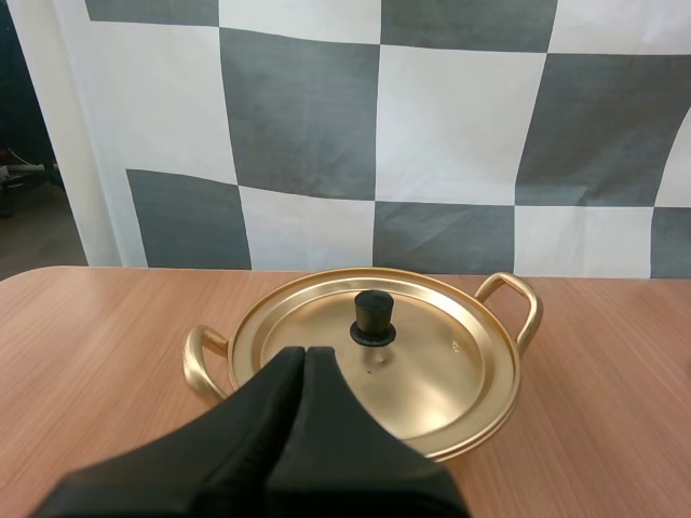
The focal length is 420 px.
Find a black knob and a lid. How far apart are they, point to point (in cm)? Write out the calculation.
Black knob: pixel (373, 329), depth ≈ 24.3 cm
Lid: pixel (435, 371), depth ≈ 23.5 cm
Difference in the image plane ≈ 4.1 cm
Depth difference = 24.3 − 23.5 = 0.8 cm
Straight-line distance = √(difference in the image plane² + depth difference²) = √(4.1² + 0.8²) = 4.2 cm
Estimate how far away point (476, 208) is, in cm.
46.3
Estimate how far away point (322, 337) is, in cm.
26.7
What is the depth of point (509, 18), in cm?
38.0
